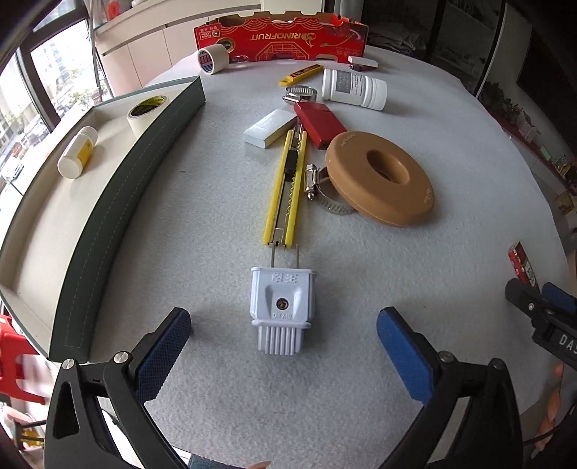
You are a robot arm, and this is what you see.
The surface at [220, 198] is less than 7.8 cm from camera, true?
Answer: No.
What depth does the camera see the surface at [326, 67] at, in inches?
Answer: 10.6 in.
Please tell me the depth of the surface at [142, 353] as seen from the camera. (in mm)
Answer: 66 mm.
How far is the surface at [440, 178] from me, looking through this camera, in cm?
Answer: 15.9 cm.
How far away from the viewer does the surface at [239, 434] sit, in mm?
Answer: 82 mm.
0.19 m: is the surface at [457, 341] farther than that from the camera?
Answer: No.
